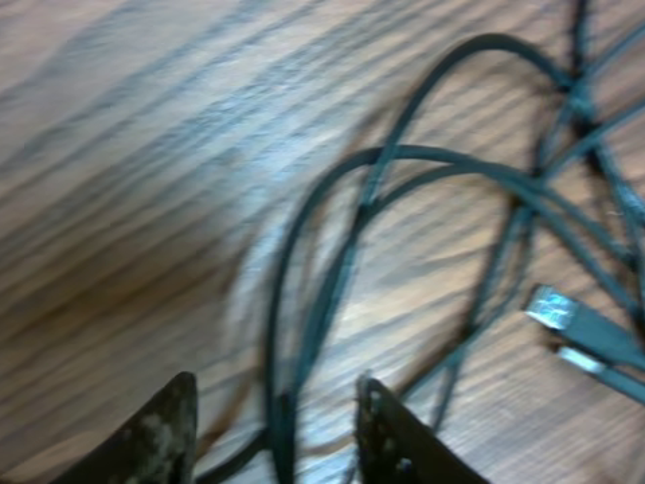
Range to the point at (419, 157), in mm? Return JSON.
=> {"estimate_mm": 152}
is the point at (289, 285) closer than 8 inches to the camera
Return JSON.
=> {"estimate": true}
